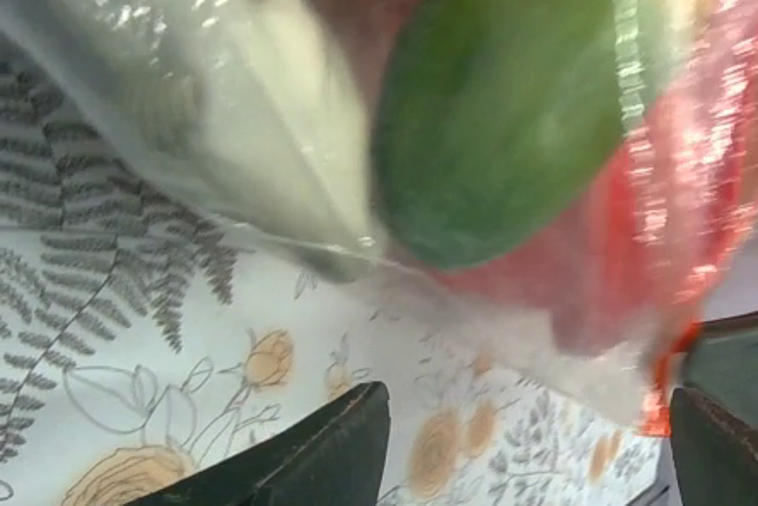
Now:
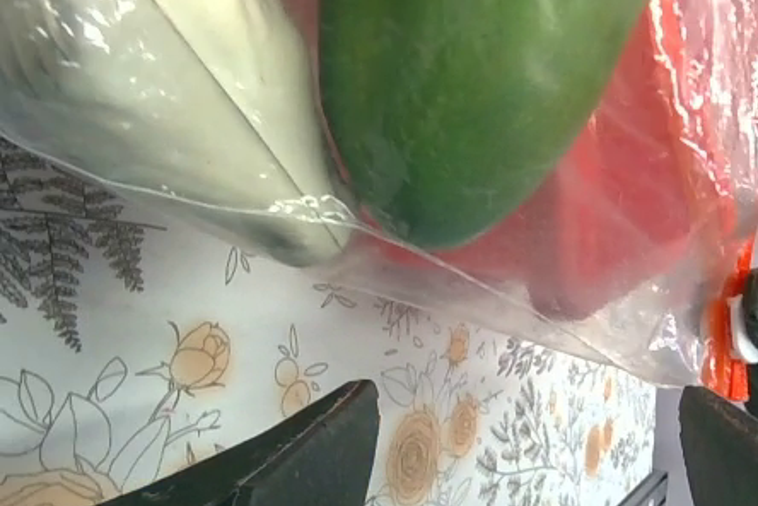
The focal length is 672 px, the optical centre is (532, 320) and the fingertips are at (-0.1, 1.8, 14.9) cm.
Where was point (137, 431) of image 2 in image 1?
[214, 419]
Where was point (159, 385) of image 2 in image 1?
[235, 381]
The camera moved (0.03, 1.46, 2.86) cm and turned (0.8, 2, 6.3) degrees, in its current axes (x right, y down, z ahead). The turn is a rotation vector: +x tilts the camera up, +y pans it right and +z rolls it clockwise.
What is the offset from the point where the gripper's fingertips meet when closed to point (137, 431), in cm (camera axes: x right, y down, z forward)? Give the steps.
Same point in image 1: (214, 419)
Lens distortion: small
Without the rotation = (214, 419) rotated by (-0.8, -2, -6.3) degrees = (198, 467)
Parallax in x = 198 - 137 = 61 px
Pixels from centre = 198 - 532 = -334 px
Depth = (focal length * move right - pixels from centre * move ahead) / parallax = (672 * 0.03 - (-334) * 2.86) / 61 = (20.16 - (-955.24)) / 61 = 975.4 / 61 = 16.0 cm
Right of the camera = (x - centre x) * depth / focal length = (137 - 532) * 16.0 / 672 = -9.4 cm
Down from the camera = (y - centre y) * depth / focal length = (431 - 320) * 16.0 / 672 = 2.6 cm
From the fingertips = (right, down, depth) - fingertips = (-9.4, 2.6, 16.0) - (-0.1, 1.8, 14.9) = (-9.3, 0.8, 1.1) cm
Between the fingers? no
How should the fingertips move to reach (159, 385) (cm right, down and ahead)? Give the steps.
Same point in image 1: (235, 381)
Lens distortion: small
Without the rotation = (235, 381) rotated by (-0.8, -2, -6.3) degrees = (215, 426)
Parallax in x = 215 - 159 = 56 px
Pixels from centre = 215 - 532 = -317 px
Depth = (focal length * move right - pixels from centre * move ahead) / parallax = (672 * 0.03 - (-317) * 2.86) / 56 = (20.16 - (-906.62)) / 56 = 926.78 / 56 = 16.5 cm
Right of the camera = (x - centre x) * depth / focal length = (159 - 532) * 16.5 / 672 = -9.2 cm
Down from the camera = (y - centre y) * depth / focal length = (385 - 320) * 16.5 / 672 = 1.6 cm
From the fingertips = (right, down, depth) - fingertips = (-9.2, 1.6, 16.5) - (-0.1, 1.8, 14.9) = (-9.1, -0.2, 1.6) cm
Between the fingers? no
